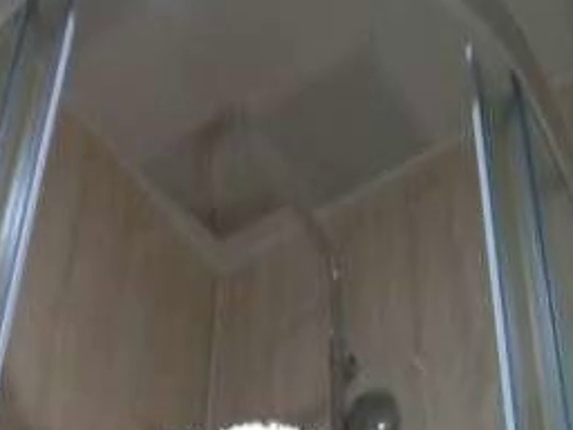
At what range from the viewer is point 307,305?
1.67 meters

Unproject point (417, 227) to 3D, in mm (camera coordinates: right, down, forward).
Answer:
(259, 24, 1578)

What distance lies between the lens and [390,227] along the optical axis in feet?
5.32

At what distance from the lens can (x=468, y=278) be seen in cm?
144.7

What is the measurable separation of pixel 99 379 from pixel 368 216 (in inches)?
25.02

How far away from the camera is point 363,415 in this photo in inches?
57.09

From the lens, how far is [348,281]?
163.2cm

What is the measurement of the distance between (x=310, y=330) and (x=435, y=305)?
0.972ft

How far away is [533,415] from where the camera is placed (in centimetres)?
77.9

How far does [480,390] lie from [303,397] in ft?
1.26

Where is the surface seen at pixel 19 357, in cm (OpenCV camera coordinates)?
(-49.2, 19.3, 126.8)

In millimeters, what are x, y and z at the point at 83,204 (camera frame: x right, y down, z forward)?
(-444, -18, 1551)

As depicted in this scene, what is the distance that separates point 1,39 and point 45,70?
0.522 feet

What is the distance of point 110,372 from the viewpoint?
1.46 meters

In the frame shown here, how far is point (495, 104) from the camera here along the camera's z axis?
3.354ft

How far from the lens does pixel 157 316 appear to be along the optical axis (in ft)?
5.39
